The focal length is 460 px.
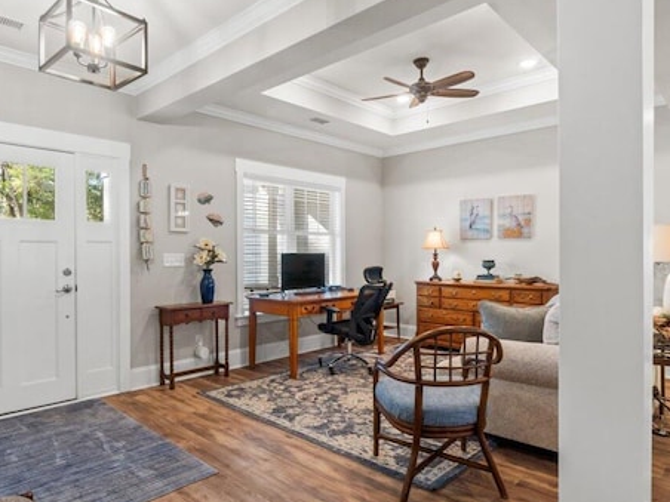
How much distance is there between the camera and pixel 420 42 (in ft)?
12.7

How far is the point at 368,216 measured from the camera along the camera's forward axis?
6.77m

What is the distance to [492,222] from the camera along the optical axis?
5.84 meters

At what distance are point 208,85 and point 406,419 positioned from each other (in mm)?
2822

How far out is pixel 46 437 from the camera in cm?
314

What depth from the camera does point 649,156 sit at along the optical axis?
5.63 feet

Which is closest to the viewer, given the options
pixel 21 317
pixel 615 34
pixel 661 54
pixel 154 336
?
pixel 615 34

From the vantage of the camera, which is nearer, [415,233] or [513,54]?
[513,54]

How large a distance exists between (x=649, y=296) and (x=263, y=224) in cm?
427

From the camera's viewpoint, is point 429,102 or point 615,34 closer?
point 615,34

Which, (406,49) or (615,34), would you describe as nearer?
(615,34)

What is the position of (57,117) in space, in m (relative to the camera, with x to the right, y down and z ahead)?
(-2.36, -1.13, 3.81)

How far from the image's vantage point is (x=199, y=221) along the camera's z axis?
15.6ft

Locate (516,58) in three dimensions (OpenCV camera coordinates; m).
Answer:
(1.69, -1.80, 4.26)

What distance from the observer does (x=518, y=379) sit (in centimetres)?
288

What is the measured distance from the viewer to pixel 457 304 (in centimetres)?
555

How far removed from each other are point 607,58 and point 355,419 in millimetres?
2758

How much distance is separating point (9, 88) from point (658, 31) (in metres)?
4.58

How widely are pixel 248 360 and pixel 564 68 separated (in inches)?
168

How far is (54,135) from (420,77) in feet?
10.8

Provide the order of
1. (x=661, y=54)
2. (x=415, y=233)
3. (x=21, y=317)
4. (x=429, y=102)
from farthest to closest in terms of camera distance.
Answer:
(x=415, y=233), (x=429, y=102), (x=21, y=317), (x=661, y=54)

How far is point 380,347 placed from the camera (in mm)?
5516

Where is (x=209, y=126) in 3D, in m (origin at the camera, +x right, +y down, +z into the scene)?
(-1.35, -1.34, 4.85)
